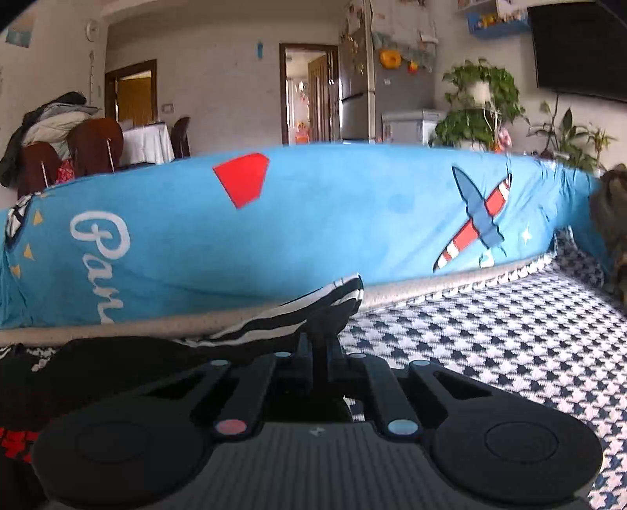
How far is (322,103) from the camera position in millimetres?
3801

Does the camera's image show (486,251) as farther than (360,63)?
No

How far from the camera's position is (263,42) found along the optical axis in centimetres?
306.3

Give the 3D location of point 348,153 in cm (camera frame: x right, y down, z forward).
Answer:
(3.8, -13.6, 31.5)

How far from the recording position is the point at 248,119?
349.3 centimetres

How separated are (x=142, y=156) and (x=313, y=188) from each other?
1671 mm

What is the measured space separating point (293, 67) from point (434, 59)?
267.6 centimetres

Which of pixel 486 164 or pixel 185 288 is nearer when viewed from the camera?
pixel 185 288

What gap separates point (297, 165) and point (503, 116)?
1530 mm

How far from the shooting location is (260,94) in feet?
11.178

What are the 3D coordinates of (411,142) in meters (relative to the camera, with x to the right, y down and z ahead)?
(0.577, -0.776, 1.568)

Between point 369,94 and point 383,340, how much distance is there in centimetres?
205.0

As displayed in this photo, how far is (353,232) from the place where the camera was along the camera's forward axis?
12.62 inches

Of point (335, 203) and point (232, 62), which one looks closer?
point (335, 203)

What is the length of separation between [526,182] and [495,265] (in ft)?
0.517

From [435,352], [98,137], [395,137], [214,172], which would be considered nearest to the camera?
[435,352]

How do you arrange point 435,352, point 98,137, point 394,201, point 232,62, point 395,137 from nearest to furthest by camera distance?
point 435,352 < point 394,201 < point 98,137 < point 395,137 < point 232,62

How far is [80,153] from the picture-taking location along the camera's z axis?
1080 millimetres

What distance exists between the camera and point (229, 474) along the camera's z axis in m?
0.042

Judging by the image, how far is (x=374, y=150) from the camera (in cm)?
32.3

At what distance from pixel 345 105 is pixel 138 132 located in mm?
1672

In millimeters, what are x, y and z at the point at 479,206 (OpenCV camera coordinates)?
(228, -91, 353)

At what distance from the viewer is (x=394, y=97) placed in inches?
71.65
